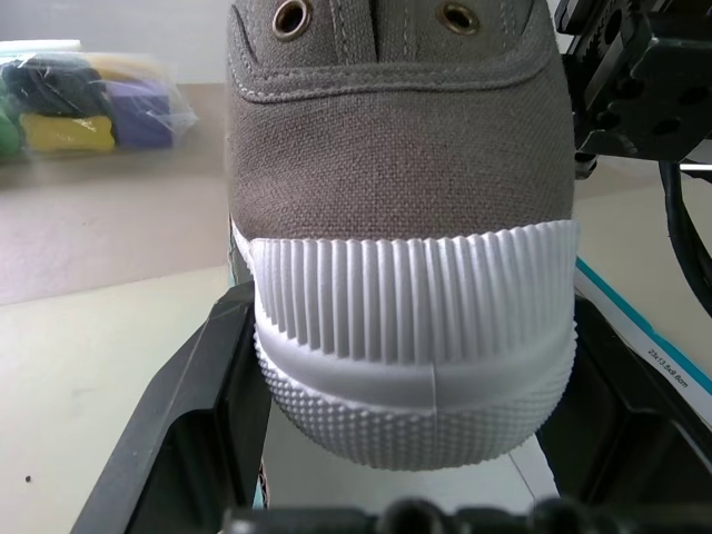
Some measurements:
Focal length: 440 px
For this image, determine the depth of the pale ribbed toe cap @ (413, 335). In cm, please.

5.7 cm

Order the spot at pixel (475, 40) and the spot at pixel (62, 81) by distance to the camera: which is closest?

The spot at pixel (475, 40)

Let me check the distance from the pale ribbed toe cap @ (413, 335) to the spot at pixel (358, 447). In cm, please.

2.0 cm

